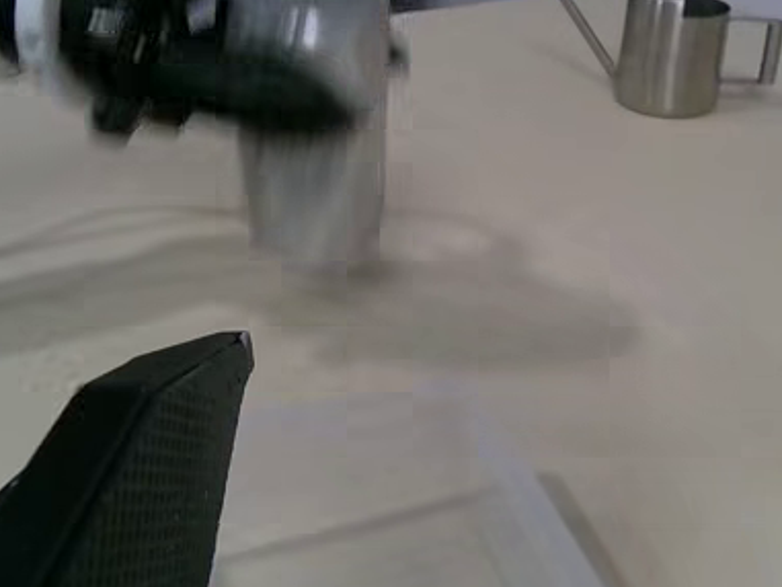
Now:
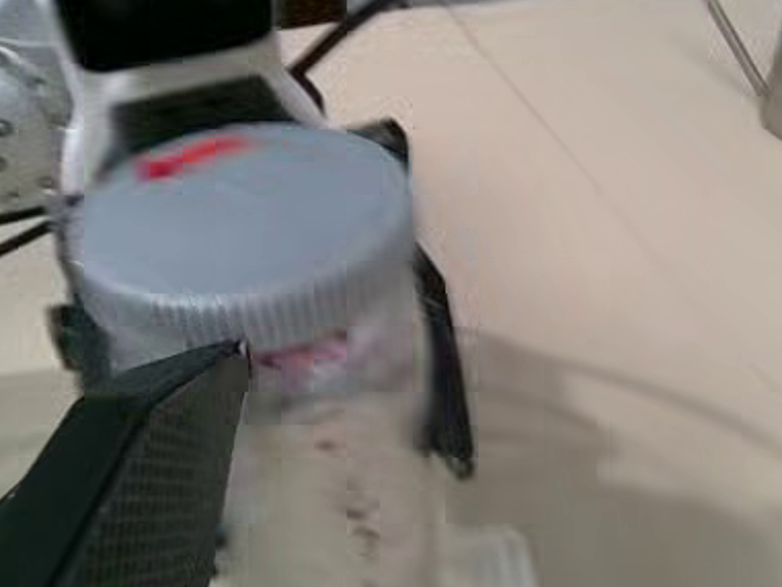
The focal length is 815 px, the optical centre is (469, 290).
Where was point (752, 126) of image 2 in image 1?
[606, 102]
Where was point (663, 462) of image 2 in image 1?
[576, 358]
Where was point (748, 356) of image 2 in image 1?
[636, 271]
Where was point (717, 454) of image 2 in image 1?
[623, 347]
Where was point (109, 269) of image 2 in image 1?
moved
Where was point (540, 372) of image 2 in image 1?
[448, 299]
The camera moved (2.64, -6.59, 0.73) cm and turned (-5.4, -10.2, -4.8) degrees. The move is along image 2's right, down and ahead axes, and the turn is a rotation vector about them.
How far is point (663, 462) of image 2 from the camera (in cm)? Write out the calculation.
Same point in image 1: (576, 358)
Lens distortion: small
Corrected for the turn = (576, 358) rotated by (5.4, 10.2, 4.8) degrees = (725, 297)
Parallax in y = 297 - 462 = -165 px
Pixels from centre = 297 - 290 = 7 px
Depth = (focal length × move down - pixels from centre × move ahead) / parallax = (815 × (-6.59) - 7 × 0.73) / (-165) = (-5370.85 - 5.11) / (-165) = -5375.96 / (-165) = 32.6 cm
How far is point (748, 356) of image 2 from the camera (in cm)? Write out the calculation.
Same point in image 1: (636, 271)
Lens distortion: small
Corrected for the turn = (636, 271) rotated by (5.4, 10.2, 4.8) degrees = (801, 212)
Parallax in y = 212 - 356 = -144 px
Pixels from centre = 212 - 290 = -78 px
Depth = (focal length × move down - pixels from centre × move ahead) / parallax = (815 × (-6.59) - (-78) × 0.73) / (-144) = (-5370.85 - (-56.94)) / (-144) = -5313.91 / (-144) = 36.9 cm
